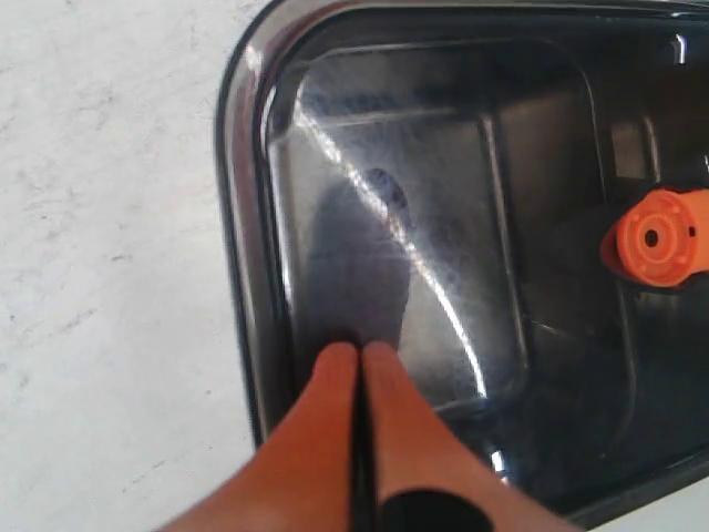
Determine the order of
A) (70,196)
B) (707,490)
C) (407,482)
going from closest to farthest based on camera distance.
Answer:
(407,482), (70,196), (707,490)

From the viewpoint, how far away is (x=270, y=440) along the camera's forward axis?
0.260ft

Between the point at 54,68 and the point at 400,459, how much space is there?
16.2 centimetres

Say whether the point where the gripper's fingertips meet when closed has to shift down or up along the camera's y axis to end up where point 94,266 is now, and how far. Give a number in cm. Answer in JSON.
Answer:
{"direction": "up", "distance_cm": 2.4}

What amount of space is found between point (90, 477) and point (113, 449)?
0.01 metres

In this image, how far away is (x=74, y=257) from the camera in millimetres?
172

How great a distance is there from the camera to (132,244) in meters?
0.18

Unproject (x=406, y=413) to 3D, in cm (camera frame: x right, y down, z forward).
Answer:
(0.8, 2.7, 8.7)

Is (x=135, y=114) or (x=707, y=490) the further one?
(x=707, y=490)

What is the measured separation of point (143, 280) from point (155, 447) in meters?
0.05

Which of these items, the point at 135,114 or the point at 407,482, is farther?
the point at 135,114

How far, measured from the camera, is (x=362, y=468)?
0.348ft

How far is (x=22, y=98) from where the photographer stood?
0.553 ft

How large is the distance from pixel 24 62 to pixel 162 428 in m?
0.12

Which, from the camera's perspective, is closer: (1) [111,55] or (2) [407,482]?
(2) [407,482]

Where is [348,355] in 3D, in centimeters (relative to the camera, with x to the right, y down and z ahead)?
(-0.1, 2.3, 10.8)

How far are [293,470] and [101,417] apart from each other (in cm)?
12.8

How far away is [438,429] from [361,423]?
24 millimetres

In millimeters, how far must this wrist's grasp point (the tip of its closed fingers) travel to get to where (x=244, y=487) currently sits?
55

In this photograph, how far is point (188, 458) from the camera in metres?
0.18

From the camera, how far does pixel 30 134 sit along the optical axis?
0.554 feet

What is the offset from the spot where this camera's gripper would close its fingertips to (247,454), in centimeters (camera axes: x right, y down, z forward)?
(-3.8, 4.2, 7.0)

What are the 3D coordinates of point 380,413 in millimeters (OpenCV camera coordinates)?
(4, 28, 87)

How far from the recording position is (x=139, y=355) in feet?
0.58

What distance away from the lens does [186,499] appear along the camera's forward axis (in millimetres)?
182

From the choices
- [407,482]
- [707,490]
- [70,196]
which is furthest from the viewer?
[707,490]

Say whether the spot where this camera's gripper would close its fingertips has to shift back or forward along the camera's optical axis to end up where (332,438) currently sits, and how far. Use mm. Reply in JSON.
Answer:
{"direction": "back", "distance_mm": 40}
